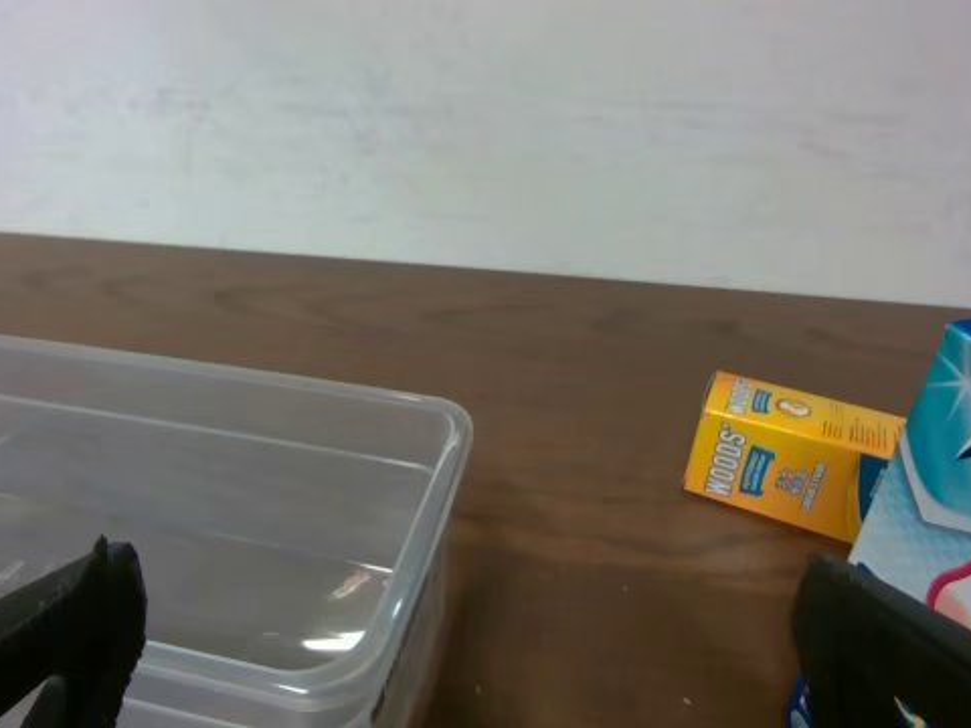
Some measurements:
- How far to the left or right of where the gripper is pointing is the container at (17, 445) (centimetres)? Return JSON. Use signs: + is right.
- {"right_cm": -22.7}
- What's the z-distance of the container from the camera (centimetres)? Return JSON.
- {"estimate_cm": 32.6}
